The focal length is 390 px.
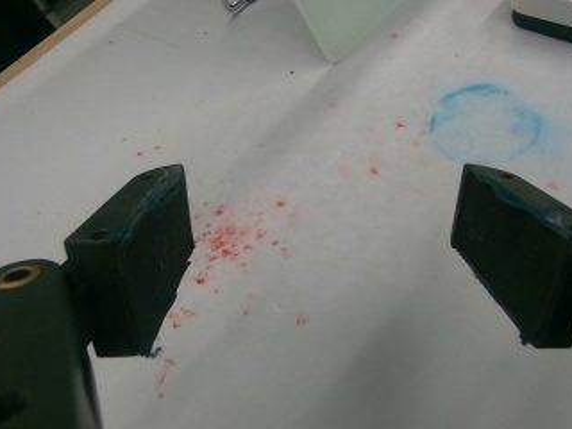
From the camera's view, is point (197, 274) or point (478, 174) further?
point (197, 274)

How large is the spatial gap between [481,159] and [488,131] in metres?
0.016

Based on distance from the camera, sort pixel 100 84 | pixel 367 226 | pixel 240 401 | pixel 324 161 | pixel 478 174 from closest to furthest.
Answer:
pixel 478 174
pixel 240 401
pixel 367 226
pixel 324 161
pixel 100 84

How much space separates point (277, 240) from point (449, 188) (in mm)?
77

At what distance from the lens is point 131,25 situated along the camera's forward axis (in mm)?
354

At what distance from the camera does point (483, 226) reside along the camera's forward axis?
9.6 cm

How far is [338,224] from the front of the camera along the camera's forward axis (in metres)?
0.169

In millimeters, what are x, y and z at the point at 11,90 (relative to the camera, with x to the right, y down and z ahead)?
(-251, -114, 364)

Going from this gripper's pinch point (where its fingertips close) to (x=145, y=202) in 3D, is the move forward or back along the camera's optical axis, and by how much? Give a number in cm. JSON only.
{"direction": "back", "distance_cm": 1.7}

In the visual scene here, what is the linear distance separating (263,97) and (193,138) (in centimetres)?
4.9

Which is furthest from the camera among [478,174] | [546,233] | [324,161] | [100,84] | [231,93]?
[100,84]

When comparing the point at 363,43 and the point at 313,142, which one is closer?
the point at 313,142

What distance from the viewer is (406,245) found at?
6.03 inches

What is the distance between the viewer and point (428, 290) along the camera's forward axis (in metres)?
0.141

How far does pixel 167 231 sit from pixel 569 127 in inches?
6.45

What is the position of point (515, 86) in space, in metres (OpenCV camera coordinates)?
(0.108, -0.060, 0.176)

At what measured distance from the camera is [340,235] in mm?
166

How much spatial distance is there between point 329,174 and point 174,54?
0.186 m

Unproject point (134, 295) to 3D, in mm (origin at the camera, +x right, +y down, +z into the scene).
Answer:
(-31, 17, 81)

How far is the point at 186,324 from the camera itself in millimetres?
168

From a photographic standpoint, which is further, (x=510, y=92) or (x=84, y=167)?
(x=84, y=167)

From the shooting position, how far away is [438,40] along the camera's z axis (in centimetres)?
21.0

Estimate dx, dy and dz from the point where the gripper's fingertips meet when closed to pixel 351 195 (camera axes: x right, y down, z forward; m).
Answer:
(0.020, -0.004, 0.068)

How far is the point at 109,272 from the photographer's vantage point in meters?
0.077

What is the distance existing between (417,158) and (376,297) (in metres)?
0.068

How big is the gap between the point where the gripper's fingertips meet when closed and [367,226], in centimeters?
6.3

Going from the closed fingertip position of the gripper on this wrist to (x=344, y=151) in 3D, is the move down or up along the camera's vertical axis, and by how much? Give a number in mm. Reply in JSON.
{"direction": "up", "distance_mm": 27}
